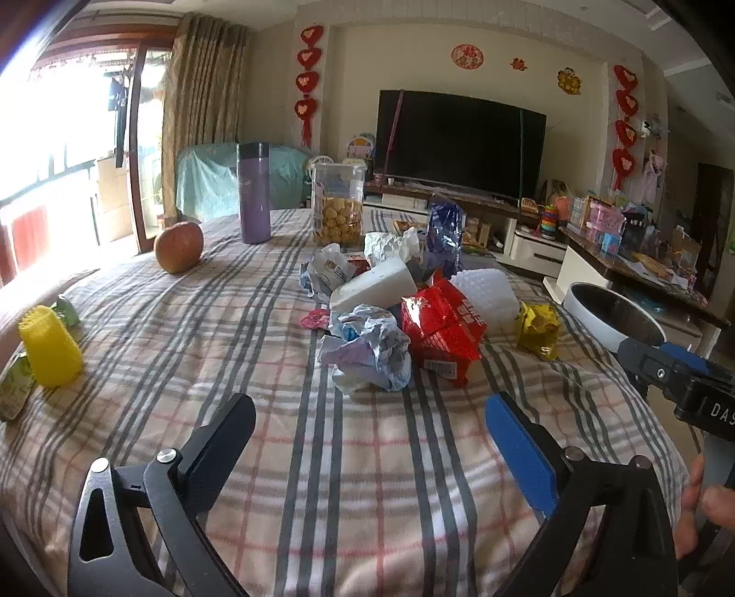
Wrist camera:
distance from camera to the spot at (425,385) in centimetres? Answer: Maybe 24.3 centimeters.
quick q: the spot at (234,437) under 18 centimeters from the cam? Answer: Yep.
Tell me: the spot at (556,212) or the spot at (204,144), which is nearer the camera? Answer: The spot at (556,212).
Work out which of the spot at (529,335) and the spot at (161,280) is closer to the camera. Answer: The spot at (529,335) is closest.
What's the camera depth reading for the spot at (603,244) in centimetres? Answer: Roughly 98.0 centimeters.
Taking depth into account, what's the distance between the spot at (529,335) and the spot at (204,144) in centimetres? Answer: Around 257.3 centimeters, point to point.
